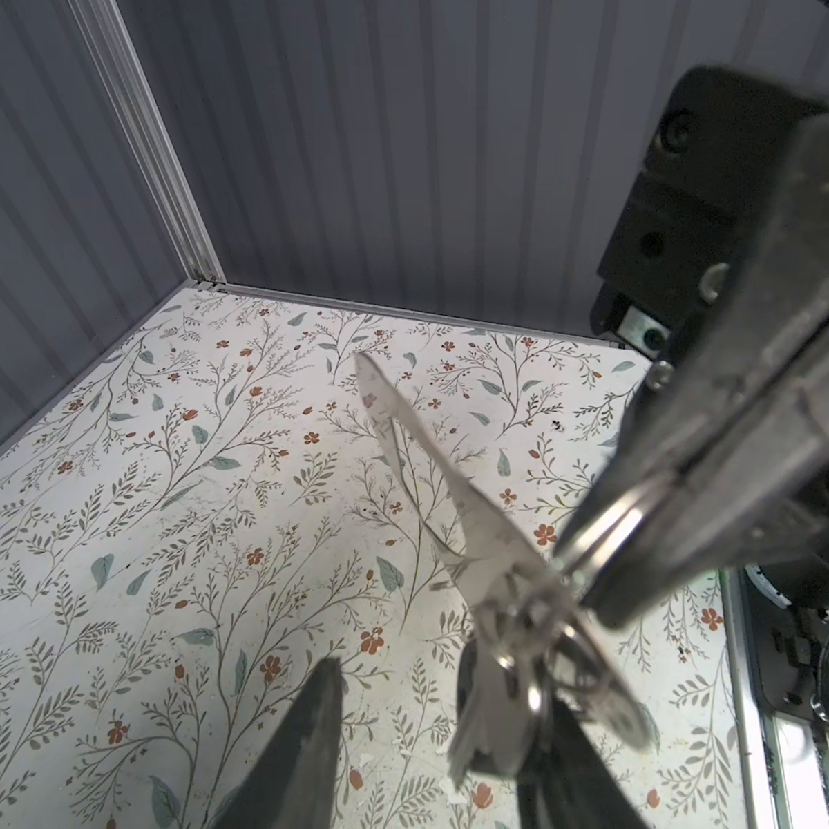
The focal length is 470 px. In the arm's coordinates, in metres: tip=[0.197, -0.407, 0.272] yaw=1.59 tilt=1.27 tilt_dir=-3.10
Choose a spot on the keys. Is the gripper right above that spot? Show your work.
Keys: pixel (500, 708)
Going straight down, the gripper lands: below the image
Gap right in the image ≈ 0.014 m
Gap up in the image ≈ -0.011 m (measured in the arm's xy plane; from this camera angle, the point appears above the landing spot)
Image right, in the arm's axes = (cos(yaw), sin(yaw)) = (cos(1.59), sin(1.59)) = (-0.019, 1.000)
Image up, in the arm's axes = (-sin(yaw), cos(yaw)) = (-1.000, -0.019)
Move = gap right * image right + gap up * image up = 0.014 * (-0.019, 1.000) + (-0.011) * (-1.000, -0.019) = (0.011, 0.014) m
New position = tip + move = (0.197, -0.407) + (0.011, 0.014) = (0.208, -0.393) m
Length of the move = sqrt(0.011^2 + 0.014^2) = 0.018 m
Lined up (within 0.02 m)? 0.018 < 0.02, so yes
